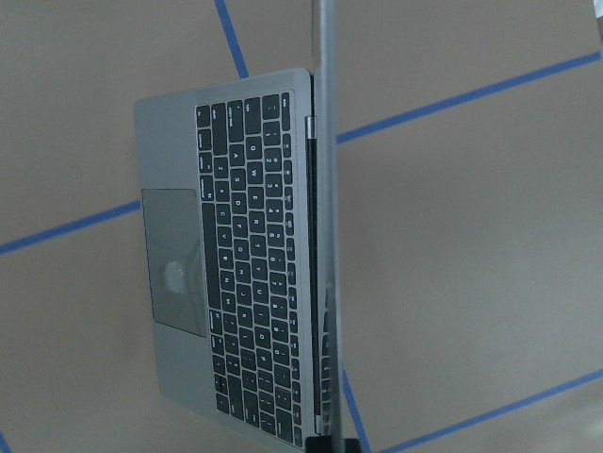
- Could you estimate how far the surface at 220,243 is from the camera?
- Approximately 38.5 cm
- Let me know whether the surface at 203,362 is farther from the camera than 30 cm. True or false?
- True
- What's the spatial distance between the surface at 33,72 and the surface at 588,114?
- Approximately 58.6 cm
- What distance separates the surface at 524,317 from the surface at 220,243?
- Approximately 36.9 cm
